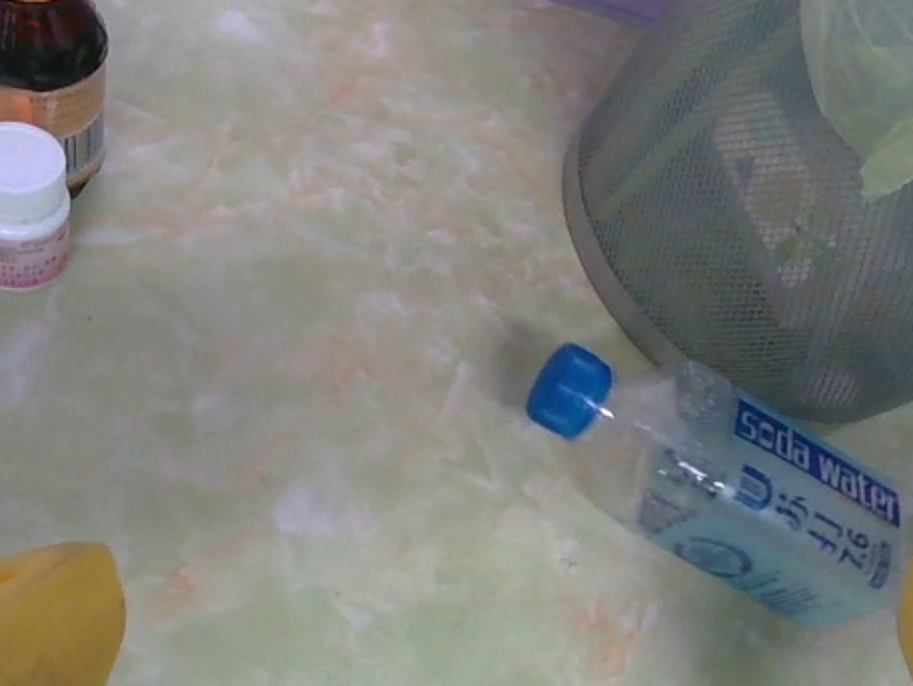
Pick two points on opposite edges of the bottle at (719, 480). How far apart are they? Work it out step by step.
Physical span ≈ 6.5 cm
Opposite edges: (674, 552), (766, 407)
Apparent span = √((766 - 674)² + (552 - 407)²) = 172 px
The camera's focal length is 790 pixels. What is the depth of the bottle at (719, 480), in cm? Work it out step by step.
Depth = focal length · physical span / apparent span = 790 · 6.5 / 172 = 29.9 cm
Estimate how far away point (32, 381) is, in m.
0.236
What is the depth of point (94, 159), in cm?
26.5
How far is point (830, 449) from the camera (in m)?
0.297
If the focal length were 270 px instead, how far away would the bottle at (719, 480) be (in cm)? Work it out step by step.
Depth = focal length · physical span / apparent span = 270 · 6.5 / 172 = 10.2 cm
